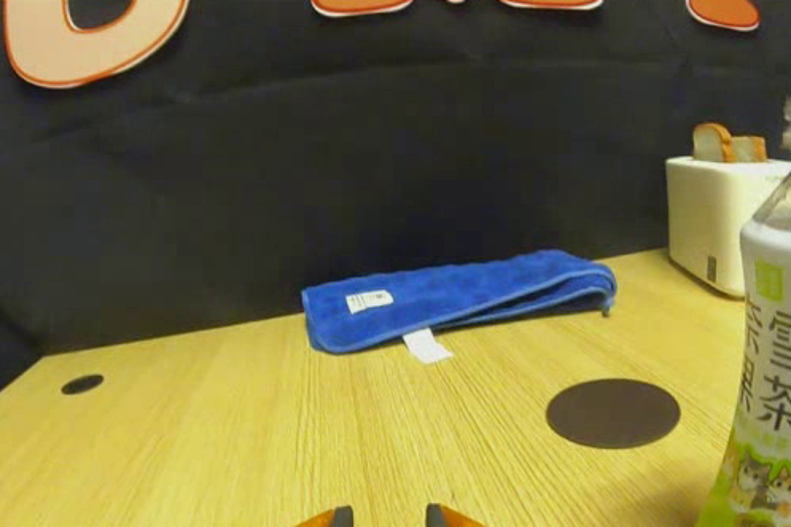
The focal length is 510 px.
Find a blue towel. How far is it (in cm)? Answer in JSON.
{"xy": [468, 292], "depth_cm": 60.4}
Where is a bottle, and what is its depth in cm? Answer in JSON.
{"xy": [772, 464], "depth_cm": 12.7}
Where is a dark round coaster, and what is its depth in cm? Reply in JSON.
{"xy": [616, 411], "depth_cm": 34.3}
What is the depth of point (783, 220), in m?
0.116
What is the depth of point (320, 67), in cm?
56.7
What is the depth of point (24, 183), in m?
0.550
